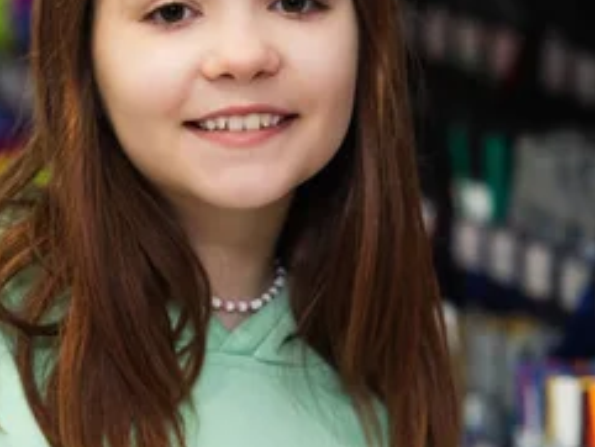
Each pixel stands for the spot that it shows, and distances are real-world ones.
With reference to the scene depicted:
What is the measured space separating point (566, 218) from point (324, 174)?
2.08 ft

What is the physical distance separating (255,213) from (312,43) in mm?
198

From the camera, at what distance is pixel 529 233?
9.14ft

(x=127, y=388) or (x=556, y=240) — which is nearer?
(x=127, y=388)

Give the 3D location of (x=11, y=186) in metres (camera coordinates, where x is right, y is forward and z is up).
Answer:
(-0.24, 2.04, 0.03)

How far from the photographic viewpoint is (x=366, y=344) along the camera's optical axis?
2.13 metres

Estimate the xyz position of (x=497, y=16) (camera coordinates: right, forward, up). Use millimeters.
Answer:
(238, 2934, 247)

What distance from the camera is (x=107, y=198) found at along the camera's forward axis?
2.00m

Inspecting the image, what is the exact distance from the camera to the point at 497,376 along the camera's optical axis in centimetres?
279

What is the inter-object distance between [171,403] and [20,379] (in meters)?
0.13

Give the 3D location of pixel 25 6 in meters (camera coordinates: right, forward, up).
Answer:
(-0.42, 3.77, 0.33)

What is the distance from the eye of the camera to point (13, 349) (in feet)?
6.55

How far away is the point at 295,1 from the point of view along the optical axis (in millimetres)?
1982

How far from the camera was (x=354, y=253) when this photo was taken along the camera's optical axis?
212 centimetres

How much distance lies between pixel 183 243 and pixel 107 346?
0.12m

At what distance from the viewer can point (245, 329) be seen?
210 cm

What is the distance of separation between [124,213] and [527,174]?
841 mm

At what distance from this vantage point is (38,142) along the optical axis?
2050 mm

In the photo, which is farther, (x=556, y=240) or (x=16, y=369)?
(x=556, y=240)

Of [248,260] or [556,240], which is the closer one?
[248,260]

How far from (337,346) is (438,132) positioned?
0.83 meters
